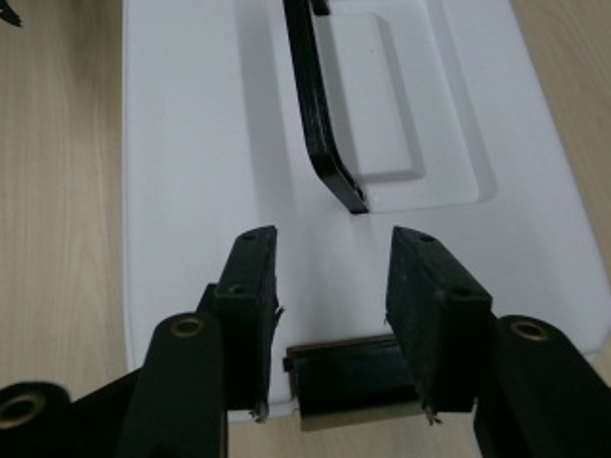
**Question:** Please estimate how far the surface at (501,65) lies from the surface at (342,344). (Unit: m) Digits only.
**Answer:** 0.139

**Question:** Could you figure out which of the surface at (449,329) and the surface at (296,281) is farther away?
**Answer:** surface at (296,281)

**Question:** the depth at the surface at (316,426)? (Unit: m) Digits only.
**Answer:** 0.148

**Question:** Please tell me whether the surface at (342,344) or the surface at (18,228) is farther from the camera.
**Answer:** surface at (18,228)

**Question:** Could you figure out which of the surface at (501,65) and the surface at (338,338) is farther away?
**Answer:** surface at (501,65)

